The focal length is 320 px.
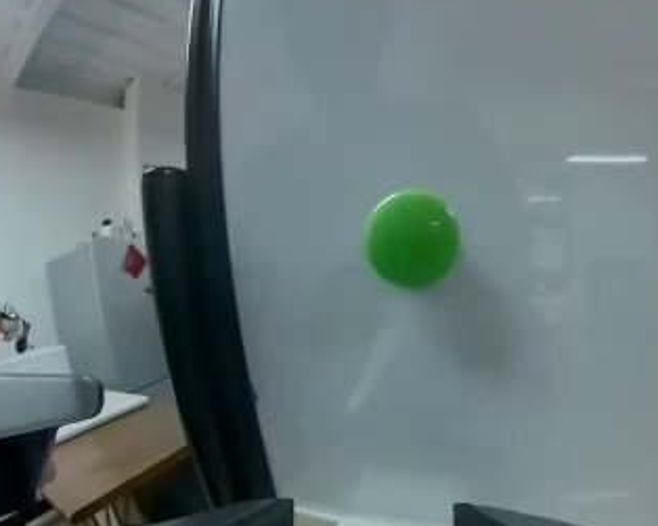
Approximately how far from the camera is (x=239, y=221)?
15.0 centimetres

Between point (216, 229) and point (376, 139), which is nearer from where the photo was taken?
point (376, 139)

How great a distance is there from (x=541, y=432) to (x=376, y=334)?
0.077m

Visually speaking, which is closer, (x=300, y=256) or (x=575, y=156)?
(x=575, y=156)

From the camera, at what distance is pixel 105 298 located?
180.4 centimetres

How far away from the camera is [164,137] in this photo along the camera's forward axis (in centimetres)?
286.9

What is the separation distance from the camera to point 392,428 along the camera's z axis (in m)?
0.116

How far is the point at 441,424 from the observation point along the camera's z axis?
0.354 feet

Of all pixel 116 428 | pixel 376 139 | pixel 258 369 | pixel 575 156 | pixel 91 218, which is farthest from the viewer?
pixel 91 218

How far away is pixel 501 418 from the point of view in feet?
0.323

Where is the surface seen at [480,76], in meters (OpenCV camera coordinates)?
(0.052, -0.070, 0.105)

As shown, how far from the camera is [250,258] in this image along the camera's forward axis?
0.483 feet

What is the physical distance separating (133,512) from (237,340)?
1348mm

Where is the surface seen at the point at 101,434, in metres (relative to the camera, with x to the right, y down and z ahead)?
(-0.865, 0.571, 0.948)

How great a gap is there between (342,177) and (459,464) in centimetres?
12.6

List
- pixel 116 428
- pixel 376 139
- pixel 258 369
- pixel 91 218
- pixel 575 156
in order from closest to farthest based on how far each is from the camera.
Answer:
pixel 575 156, pixel 376 139, pixel 258 369, pixel 116 428, pixel 91 218

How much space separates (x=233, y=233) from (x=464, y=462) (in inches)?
5.69

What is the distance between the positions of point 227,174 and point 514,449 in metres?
0.176

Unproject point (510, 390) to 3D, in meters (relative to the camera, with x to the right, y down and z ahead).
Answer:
(0.067, 0.045, 0.098)

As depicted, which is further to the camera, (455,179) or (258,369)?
(258,369)

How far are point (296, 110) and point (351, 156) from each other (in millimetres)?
35

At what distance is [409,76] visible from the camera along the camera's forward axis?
116mm

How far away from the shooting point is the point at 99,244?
182.8 centimetres
